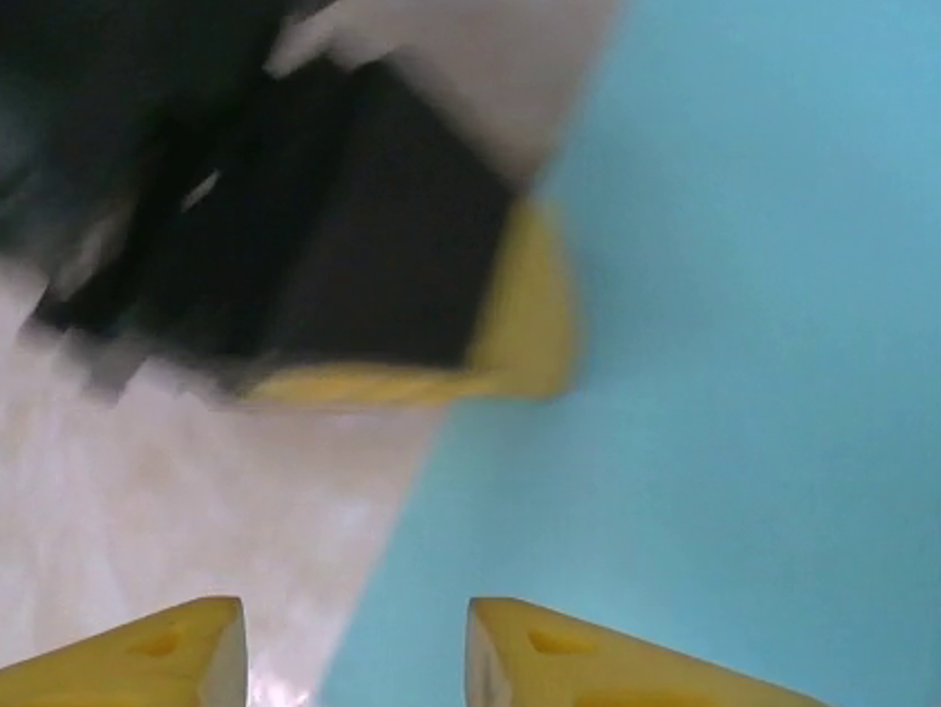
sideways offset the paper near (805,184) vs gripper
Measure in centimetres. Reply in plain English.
Seen from the wrist camera, the paper near (805,184) is offset from the fingertips by 9.5 cm to the right.
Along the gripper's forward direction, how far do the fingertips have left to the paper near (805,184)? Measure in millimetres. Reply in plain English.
The axial distance from the jaws to the paper near (805,184) is 107 mm.
